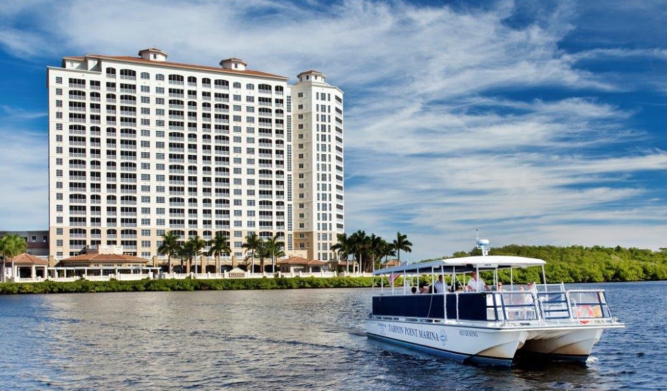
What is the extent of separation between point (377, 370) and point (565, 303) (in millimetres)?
8228

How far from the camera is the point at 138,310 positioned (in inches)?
2675

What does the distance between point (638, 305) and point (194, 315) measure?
43.1m

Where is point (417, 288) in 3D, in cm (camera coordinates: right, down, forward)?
(445, 492, 3700)

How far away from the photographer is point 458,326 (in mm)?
29578

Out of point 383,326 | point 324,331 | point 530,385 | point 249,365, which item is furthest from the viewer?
point 324,331

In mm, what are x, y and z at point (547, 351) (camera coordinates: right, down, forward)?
(9126, 6657, 29969)

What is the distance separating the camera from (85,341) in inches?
1666

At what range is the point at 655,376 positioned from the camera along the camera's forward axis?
2805 centimetres

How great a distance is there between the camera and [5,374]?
3084cm

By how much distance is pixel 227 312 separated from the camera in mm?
64125

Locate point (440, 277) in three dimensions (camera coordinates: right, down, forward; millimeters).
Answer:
(5419, 4129, 35531)

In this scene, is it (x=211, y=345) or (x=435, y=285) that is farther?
(x=211, y=345)

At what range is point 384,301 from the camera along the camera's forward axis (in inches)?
1538

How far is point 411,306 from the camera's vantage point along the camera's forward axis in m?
35.0

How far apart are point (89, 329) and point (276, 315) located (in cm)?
1625

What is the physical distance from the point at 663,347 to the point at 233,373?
73.7 feet

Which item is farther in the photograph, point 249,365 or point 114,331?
point 114,331

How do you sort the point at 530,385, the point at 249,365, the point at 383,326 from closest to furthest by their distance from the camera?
the point at 530,385 < the point at 249,365 < the point at 383,326

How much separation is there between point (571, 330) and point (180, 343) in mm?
22332

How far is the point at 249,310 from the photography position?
6781cm

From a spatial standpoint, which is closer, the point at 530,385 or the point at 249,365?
the point at 530,385

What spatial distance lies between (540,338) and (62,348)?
1025 inches
